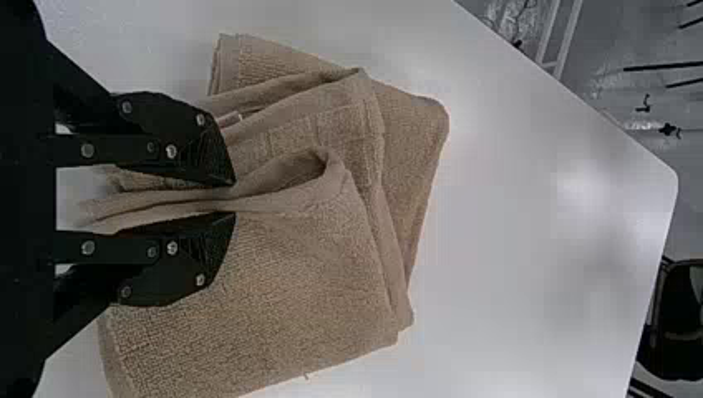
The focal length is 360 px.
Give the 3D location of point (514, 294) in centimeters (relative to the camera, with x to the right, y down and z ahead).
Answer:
(18.0, 11.0, 40.8)

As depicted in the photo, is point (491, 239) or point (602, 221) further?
point (602, 221)

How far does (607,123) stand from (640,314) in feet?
1.12

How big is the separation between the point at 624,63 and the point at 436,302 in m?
2.37

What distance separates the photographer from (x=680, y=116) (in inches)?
46.64

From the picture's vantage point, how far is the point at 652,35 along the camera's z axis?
2.13m

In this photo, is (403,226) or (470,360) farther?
(470,360)

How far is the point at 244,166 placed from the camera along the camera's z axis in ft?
0.71

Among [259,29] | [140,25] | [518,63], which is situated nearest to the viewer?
[140,25]

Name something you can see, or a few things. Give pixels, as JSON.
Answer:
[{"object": "towel", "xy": [274, 291]}]

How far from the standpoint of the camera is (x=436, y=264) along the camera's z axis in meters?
0.34

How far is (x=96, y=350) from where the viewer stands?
21.3 centimetres

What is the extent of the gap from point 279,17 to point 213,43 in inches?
1.93

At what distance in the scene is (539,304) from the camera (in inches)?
17.15

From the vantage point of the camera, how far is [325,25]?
259mm

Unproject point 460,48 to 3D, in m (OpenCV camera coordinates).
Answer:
(0.093, -0.135, 0.324)

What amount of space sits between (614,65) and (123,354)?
98.55 inches

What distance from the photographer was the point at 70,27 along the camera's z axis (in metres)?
0.19
